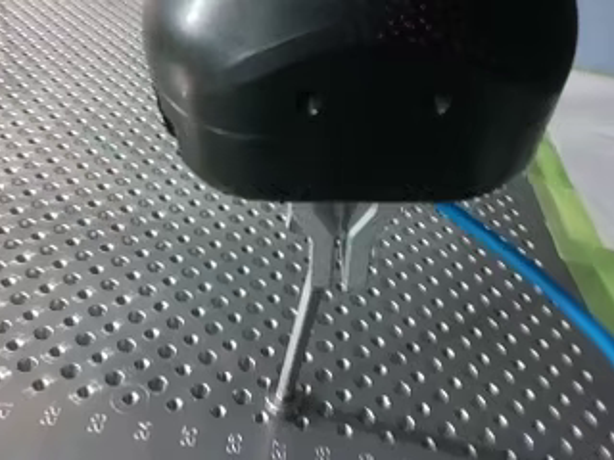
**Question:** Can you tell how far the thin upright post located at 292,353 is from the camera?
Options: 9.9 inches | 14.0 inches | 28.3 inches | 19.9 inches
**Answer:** 9.9 inches

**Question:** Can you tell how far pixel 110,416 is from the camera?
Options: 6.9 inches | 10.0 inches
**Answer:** 10.0 inches

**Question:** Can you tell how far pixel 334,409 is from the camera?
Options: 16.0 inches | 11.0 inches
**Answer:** 11.0 inches

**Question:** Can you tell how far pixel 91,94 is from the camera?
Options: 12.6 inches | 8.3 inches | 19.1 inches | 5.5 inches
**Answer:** 19.1 inches

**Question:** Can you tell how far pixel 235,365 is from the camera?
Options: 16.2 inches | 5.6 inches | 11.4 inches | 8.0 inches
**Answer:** 11.4 inches

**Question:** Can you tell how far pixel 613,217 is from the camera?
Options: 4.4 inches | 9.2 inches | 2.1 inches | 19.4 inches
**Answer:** 19.4 inches

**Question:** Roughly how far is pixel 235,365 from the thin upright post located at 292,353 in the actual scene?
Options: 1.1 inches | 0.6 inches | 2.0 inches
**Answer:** 2.0 inches

